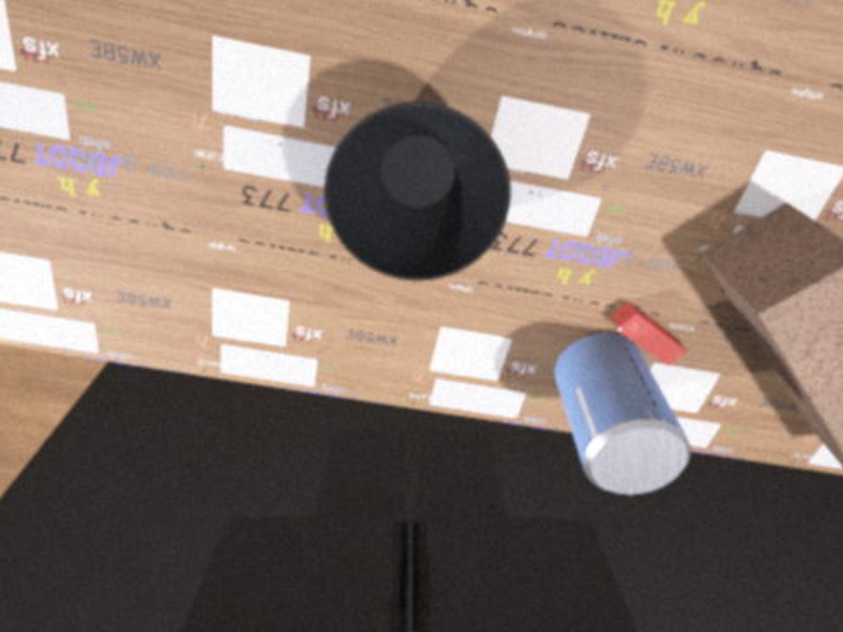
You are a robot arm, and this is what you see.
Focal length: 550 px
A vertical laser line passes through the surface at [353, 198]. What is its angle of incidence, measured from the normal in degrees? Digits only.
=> 56
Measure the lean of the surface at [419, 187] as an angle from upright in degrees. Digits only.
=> 90
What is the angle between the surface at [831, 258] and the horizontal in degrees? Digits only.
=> 90
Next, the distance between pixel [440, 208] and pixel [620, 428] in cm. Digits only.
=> 19.6
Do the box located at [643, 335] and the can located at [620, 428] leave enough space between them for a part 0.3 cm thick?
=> yes
